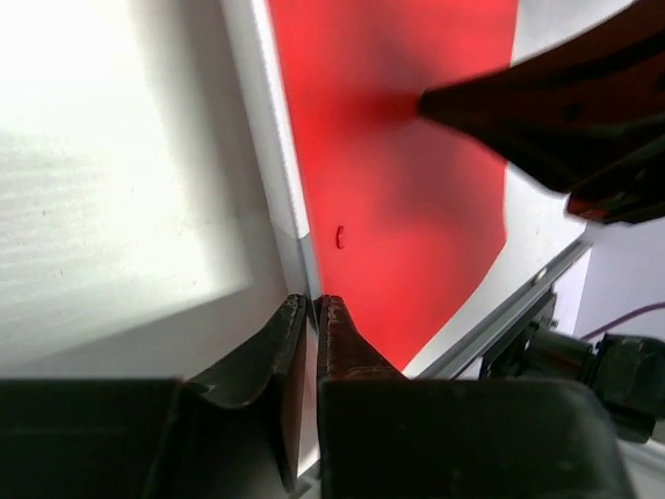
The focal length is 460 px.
Q: What is the direct line distance between the surface at 76,84 and the surface at 241,269, in inches? Round it. Use a full sentence.
A: The distance separating the surface at 76,84 and the surface at 241,269 is roughly 3 inches.
Q: What is the direct line distance between the surface at 253,295 and the surface at 224,176, in inches? Round it. Use a full sentence.
A: The distance separating the surface at 253,295 and the surface at 224,176 is roughly 2 inches.
Q: What is the direct line distance between the surface at 106,353 and the surface at 453,157, in inches? Round it. Use a full sentence.
A: The distance separating the surface at 106,353 and the surface at 453,157 is roughly 8 inches.
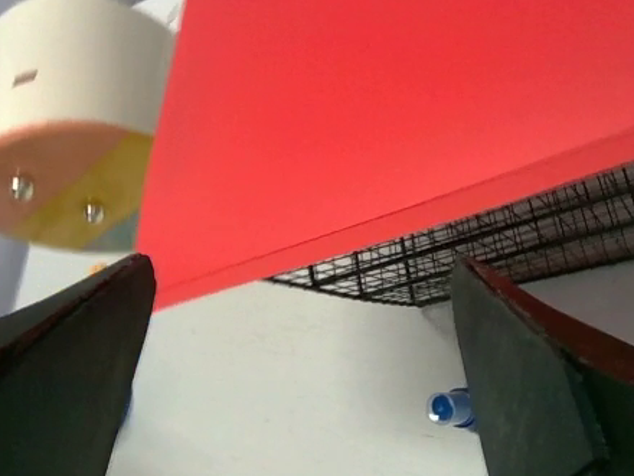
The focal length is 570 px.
Q: What is the direct line distance between the surface at 283,166 and the surface at 552,377, in inches? Round it. Use a full sentence.
A: The distance separating the surface at 283,166 and the surface at 552,377 is roughly 7 inches.
Q: What is the direct line distance between the surface at 352,338 and the surface at 324,9, in inches? Round it. Use a full sentence.
A: The distance separating the surface at 352,338 and the surface at 324,9 is roughly 12 inches.
Q: What is the direct line distance between the surface at 98,121 and the surface at 392,169, in inches? Round it. Use a full sentence.
A: The distance separating the surface at 98,121 and the surface at 392,169 is roughly 14 inches.
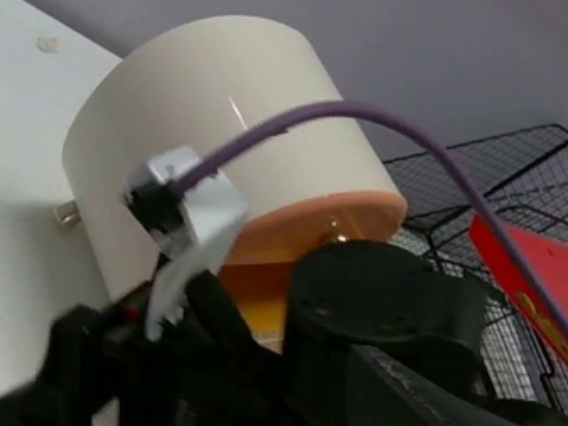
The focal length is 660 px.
Q: What is the direct line distance between the surface at 191,197 and the surface at 278,320, in inches? Round it. Use a full sentence.
A: The distance separating the surface at 191,197 and the surface at 278,320 is roughly 12 inches.
Q: What is the direct line distance between the surface at 258,182 and the surface at 44,204, in inches? Round it. Use a full sentence.
A: The distance separating the surface at 258,182 and the surface at 44,204 is roughly 10 inches.
Q: What is the direct line distance between the surface at 98,120 and the surface at 390,209, in inches? Round it. Use a full sentence.
A: The distance separating the surface at 98,120 and the surface at 390,209 is roughly 9 inches.
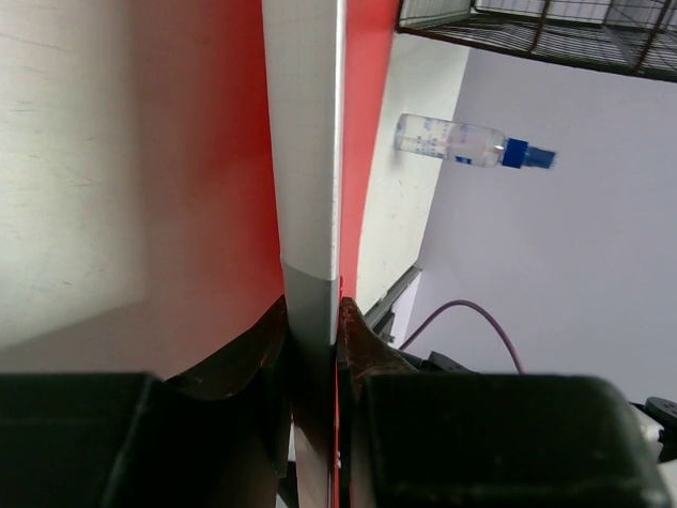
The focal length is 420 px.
Q: What is the direct line distance between the surface at 555,72 and the surface at 151,180, in inches? Round it. Use a full sentence.
A: The distance separating the surface at 555,72 and the surface at 151,180 is roughly 25 inches.
Q: What is the direct line distance between the surface at 645,342 and the surface at 58,229, in inches? Round it. Use a full sentence.
A: The distance separating the surface at 645,342 and the surface at 58,229 is roughly 30 inches.
Q: What is the direct line distance between the surface at 104,319 and the surface at 579,234, in inches? Round it. Use a full sentence.
A: The distance separating the surface at 104,319 and the surface at 579,234 is roughly 26 inches.
